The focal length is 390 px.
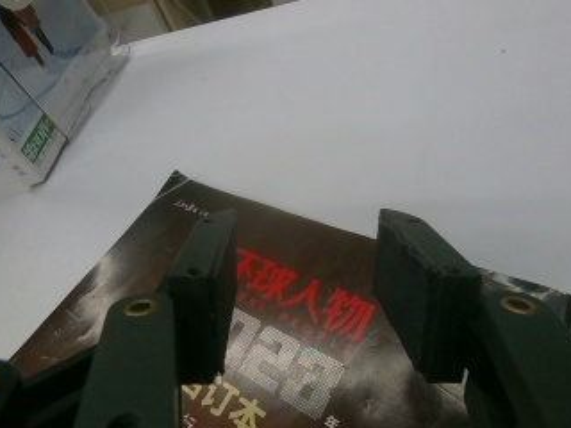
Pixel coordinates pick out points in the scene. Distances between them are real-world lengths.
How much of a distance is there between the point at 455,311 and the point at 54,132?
0.334 m

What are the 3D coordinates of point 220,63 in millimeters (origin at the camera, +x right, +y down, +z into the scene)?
(-57, -131, 334)

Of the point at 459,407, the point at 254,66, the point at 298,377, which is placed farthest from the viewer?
the point at 254,66

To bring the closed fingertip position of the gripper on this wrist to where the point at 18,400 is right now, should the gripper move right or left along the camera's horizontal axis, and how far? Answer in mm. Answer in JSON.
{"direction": "left", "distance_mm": 43}

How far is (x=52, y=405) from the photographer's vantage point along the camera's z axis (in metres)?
0.059

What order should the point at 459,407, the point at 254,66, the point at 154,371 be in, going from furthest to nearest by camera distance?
the point at 254,66, the point at 459,407, the point at 154,371

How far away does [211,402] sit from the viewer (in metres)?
0.152

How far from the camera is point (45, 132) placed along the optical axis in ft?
0.986

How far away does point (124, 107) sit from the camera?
0.334 meters

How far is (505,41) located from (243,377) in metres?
0.249

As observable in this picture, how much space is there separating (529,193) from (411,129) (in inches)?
2.75

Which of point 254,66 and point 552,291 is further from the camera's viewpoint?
point 254,66

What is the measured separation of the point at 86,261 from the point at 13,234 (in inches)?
3.30

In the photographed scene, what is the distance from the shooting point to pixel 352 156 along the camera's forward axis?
0.721ft

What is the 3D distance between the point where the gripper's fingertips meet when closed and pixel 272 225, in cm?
8.7

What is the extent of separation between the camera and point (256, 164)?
0.238 meters

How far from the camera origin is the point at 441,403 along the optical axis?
0.130 meters

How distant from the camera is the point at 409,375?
0.138 meters

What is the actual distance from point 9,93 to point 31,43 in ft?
0.168

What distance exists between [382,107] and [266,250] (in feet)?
0.384

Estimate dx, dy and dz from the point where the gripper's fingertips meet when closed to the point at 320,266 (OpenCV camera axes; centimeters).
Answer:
(1.0, 1.7, 6.4)

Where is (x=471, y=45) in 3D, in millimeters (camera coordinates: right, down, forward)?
(119, -108, 252)

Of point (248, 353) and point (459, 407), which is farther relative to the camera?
point (248, 353)

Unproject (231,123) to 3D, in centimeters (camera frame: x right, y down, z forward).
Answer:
(-3.9, -6.3, 27.2)

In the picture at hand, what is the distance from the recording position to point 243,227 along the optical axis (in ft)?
0.668

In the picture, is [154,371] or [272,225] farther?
[272,225]

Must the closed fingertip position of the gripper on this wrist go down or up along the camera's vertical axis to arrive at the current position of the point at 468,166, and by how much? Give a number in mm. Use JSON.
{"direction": "up", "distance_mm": 30}
